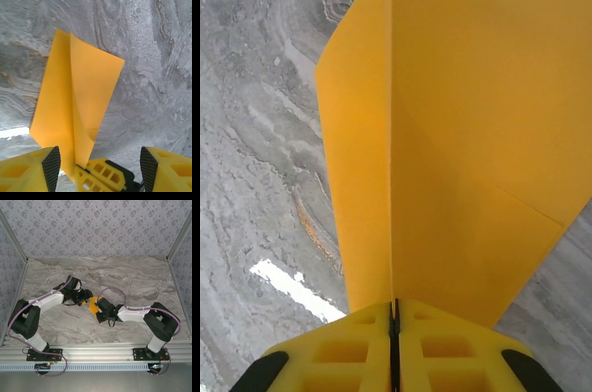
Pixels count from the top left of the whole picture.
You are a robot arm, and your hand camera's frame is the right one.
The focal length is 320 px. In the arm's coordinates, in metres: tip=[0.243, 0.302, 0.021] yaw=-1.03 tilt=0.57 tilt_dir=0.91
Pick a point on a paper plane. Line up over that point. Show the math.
Paper plane: at (472, 147)
Spot straight below the gripper: (399, 311)
Offset right in the picture ~ 0.024 m
Offset up in the picture ~ 0.050 m
Picture right, in the arm's axes = (cos(yaw), sin(yaw)) = (cos(-1.03), sin(-1.03)) = (0.515, -0.857)
Picture up, in the arm's axes = (-sin(yaw), cos(yaw)) = (0.857, 0.515)
Move = offset right * picture right + offset up * picture up = 0.024 * (0.515, -0.857) + 0.050 * (0.857, 0.515) = (0.055, 0.005) m
New position = tip + move = (0.243, 0.302) + (0.055, 0.005) = (0.298, 0.307) m
Distance to move = sqrt(0.055**2 + 0.005**2) = 0.055 m
Lined up before moving (within 0.02 m)? 0.055 >= 0.02, so no
